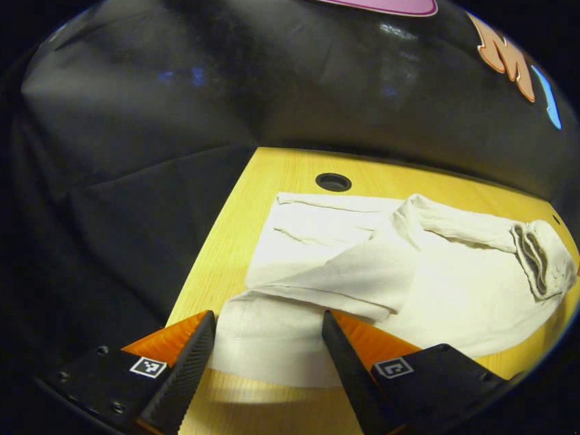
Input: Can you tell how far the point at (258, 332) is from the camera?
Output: 12.6 cm
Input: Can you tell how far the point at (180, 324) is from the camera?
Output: 10.2 cm
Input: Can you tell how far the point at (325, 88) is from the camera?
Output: 26.9 cm
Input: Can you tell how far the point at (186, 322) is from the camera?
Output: 10.6 cm
